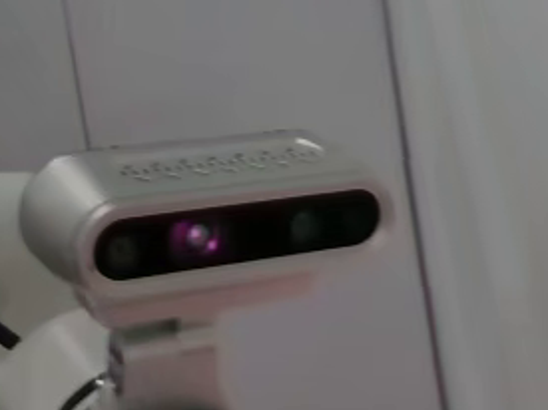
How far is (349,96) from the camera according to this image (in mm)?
1973

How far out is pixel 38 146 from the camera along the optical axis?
1901 mm

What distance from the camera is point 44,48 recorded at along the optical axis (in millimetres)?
1881

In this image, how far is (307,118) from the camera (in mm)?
1970

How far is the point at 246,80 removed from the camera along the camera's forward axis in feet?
6.39

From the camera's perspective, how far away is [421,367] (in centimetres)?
203.5

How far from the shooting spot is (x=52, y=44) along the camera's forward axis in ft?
6.17
